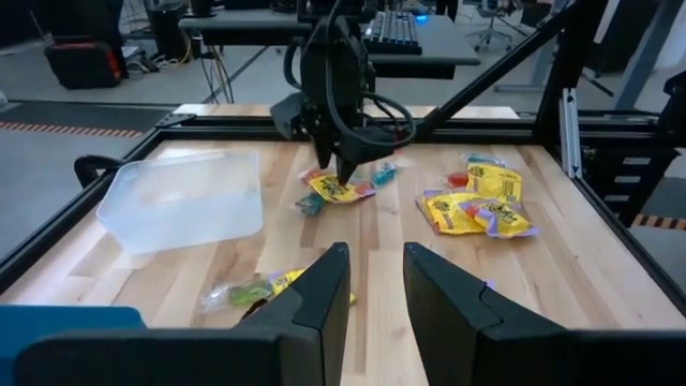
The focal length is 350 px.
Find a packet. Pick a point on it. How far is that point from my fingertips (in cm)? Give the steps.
Where the fingertips would meet: at (378, 257), depth ≈ 11.0 cm
Packet: at (494, 180), depth ≈ 51.7 cm
Ahead = object depth - fingertip depth = 51.7 - 11.0 = 40.7 cm
Right of the fingertips ≈ 21.2 cm
Down from the fingertips ≈ -4.2 cm
Distance = sqrt(ahead^2 + right^2 + down^2) = sqrt(40.7^2 + 21.2^2 + (-4.2)^2) = 46.1 cm
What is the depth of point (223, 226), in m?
0.435
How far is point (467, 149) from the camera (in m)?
0.630
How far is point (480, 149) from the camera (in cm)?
62.9
